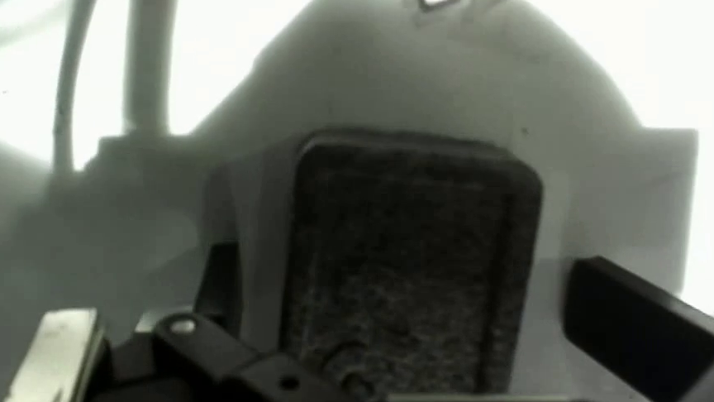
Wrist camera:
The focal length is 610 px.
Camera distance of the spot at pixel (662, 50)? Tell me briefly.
The depth is 14.2 cm.
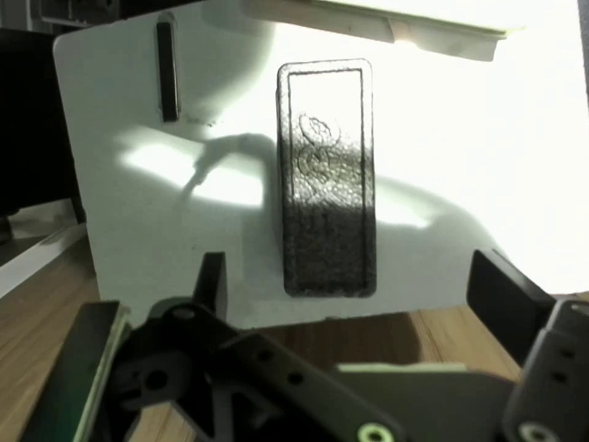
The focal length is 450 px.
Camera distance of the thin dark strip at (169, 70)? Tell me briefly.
The depth is 27.1 cm.
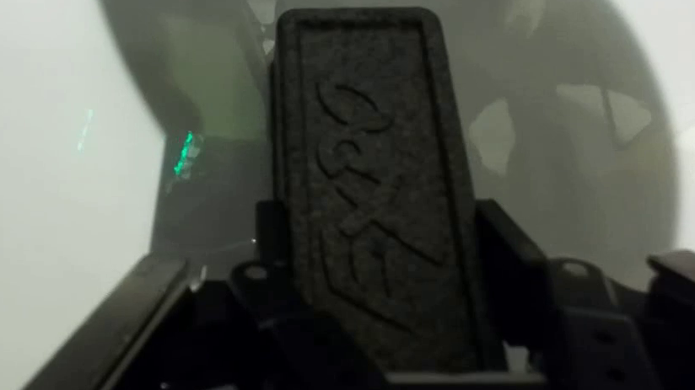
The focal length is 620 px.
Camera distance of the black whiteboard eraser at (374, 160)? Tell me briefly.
The depth is 15.9 cm.
